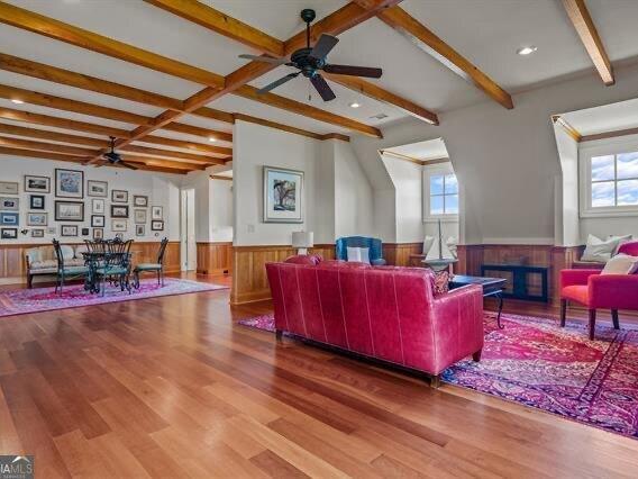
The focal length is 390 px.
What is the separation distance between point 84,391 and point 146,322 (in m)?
2.11

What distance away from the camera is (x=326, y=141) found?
7.03m

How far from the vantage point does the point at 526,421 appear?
2.14m

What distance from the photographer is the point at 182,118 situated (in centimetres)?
617

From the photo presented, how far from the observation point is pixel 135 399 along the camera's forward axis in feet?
8.09

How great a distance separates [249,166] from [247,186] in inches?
12.0

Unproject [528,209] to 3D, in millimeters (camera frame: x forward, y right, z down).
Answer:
(5746, 3111, -442)

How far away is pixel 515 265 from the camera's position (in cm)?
581

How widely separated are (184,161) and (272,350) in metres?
7.01

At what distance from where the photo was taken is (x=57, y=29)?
327cm

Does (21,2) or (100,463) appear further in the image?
(21,2)

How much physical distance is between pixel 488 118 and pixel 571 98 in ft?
3.27

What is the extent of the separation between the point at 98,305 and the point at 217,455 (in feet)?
15.8

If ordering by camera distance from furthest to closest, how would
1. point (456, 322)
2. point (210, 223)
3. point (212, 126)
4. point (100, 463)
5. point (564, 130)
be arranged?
point (210, 223) → point (212, 126) → point (564, 130) → point (456, 322) → point (100, 463)

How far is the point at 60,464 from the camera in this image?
1.77 meters

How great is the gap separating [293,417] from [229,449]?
43cm

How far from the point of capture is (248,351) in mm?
3472

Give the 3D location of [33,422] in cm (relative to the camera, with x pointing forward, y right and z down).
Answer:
(217, -159, 101)

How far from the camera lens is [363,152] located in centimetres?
712

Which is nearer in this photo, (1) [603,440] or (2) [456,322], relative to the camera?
(1) [603,440]

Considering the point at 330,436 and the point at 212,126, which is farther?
the point at 212,126

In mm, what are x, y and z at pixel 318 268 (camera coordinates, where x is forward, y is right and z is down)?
(3237, -4, 238)

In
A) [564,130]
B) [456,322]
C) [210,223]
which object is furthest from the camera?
[210,223]
